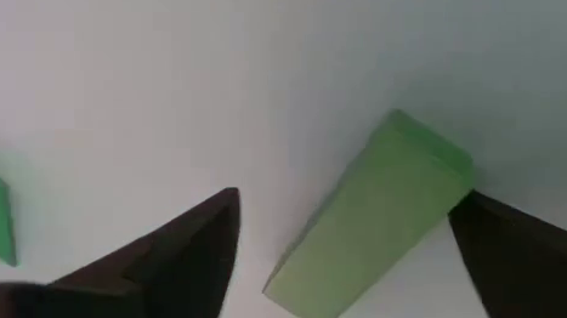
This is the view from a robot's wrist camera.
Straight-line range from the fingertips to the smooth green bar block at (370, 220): 1.4 cm.
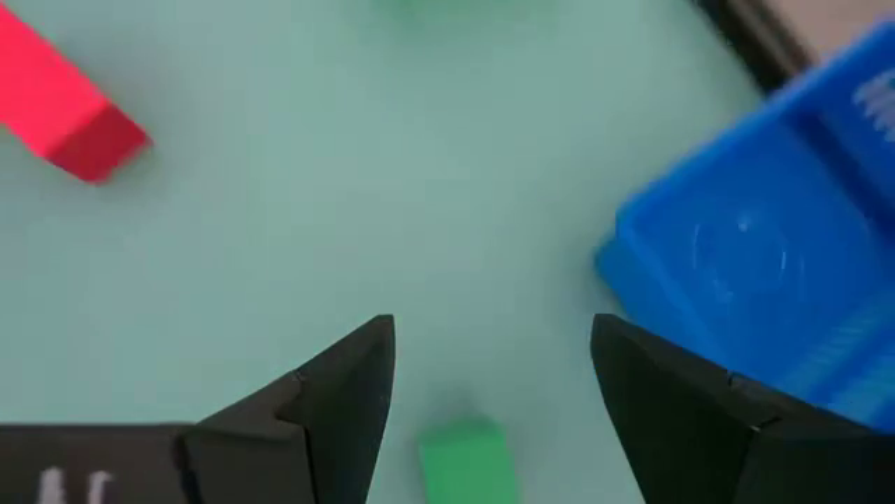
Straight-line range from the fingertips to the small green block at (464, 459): 5.4 cm.
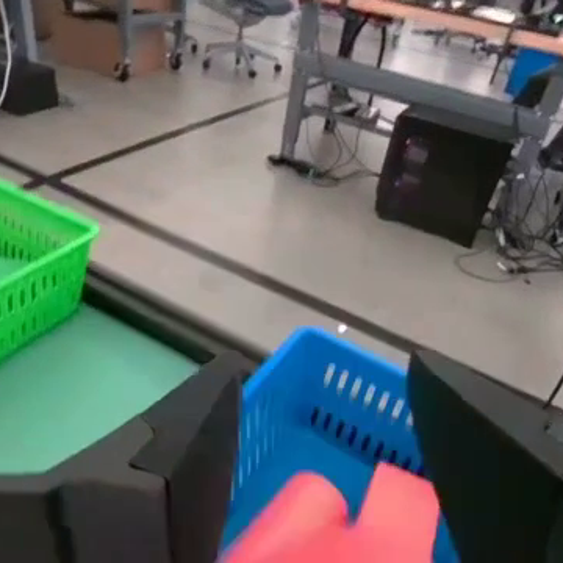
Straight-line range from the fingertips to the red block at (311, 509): 10.0 cm.
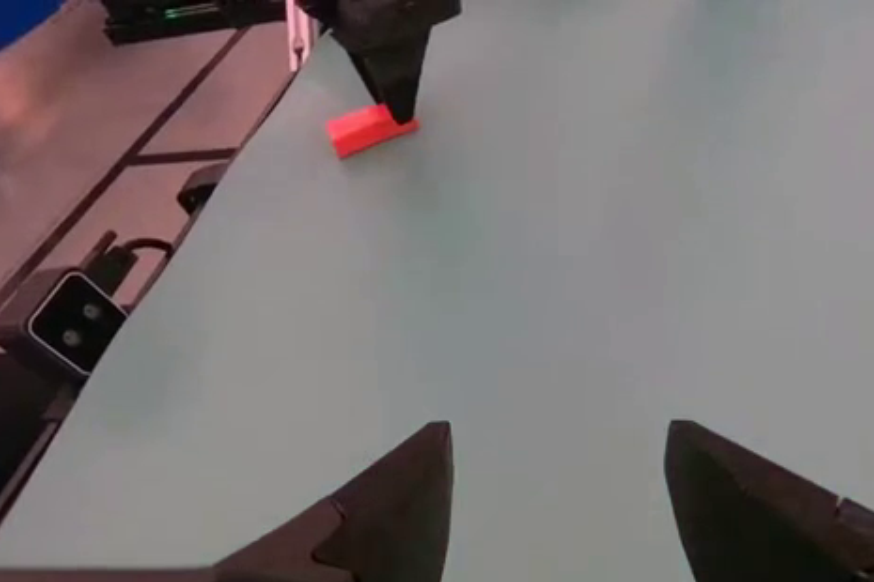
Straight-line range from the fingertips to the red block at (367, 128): 34.5 cm.
